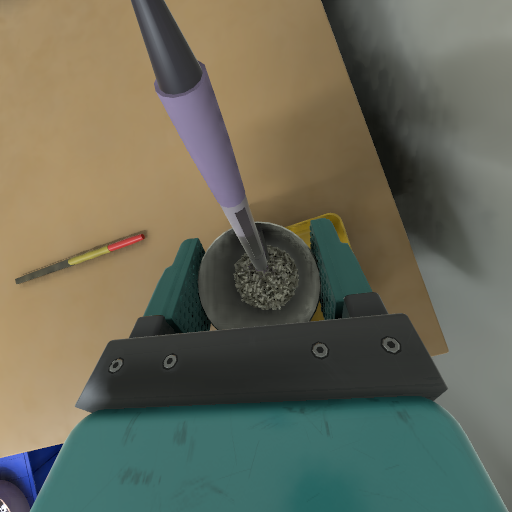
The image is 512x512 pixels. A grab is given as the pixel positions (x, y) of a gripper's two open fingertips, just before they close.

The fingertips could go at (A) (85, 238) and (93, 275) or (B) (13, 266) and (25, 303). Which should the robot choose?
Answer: A

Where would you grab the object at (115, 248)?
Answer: [[75, 247], [82, 272]]

